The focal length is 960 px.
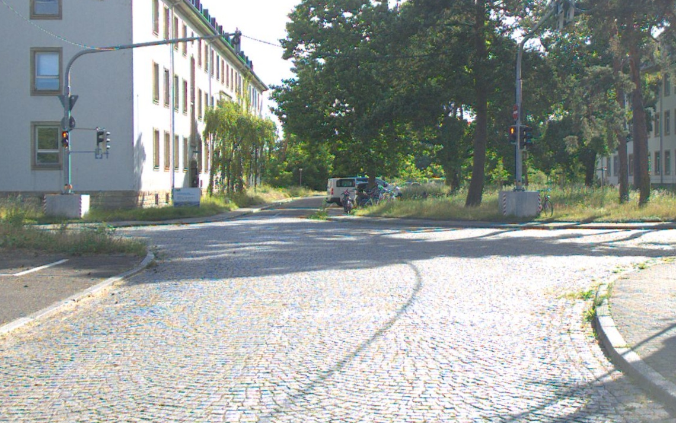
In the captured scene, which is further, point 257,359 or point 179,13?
point 179,13

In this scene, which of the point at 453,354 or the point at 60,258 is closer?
the point at 453,354

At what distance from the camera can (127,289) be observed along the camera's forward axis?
15065mm

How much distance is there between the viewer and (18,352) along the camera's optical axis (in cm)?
970

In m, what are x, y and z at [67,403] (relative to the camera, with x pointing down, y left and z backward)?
(1.31, 1.94, -7.08)

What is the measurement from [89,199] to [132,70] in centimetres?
1042

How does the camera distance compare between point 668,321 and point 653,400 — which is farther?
point 668,321

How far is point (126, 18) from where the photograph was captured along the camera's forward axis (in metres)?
47.5

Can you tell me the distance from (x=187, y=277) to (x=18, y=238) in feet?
18.5

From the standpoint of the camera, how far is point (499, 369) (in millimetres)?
8082

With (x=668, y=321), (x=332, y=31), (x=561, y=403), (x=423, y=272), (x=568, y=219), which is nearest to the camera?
(x=561, y=403)

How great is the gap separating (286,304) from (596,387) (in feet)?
18.3

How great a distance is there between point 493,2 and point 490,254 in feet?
71.7

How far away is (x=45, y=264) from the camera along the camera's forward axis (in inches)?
704

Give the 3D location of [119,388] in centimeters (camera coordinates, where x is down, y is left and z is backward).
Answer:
(127, 164, -739)

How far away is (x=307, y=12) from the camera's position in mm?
58050

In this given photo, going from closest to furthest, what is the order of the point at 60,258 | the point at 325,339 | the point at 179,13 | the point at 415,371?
1. the point at 415,371
2. the point at 325,339
3. the point at 60,258
4. the point at 179,13

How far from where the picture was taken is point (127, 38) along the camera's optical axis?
4751 centimetres

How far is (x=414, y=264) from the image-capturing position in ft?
57.8

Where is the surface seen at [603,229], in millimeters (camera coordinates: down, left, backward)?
(543, -8356, -29674)

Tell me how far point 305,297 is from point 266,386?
18.3 feet

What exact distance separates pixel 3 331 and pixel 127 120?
37.8 meters

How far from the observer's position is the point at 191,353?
29.0ft
